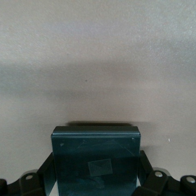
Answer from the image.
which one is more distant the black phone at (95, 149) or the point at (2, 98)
the point at (2, 98)
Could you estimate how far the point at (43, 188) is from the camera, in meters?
approximately 0.116 m
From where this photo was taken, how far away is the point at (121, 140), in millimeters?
approximately 120 mm
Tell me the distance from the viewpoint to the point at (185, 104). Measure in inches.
approximately 5.1 in
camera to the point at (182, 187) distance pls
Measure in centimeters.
approximately 9.6 cm
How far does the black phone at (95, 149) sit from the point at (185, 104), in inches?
approximately 3.3 in
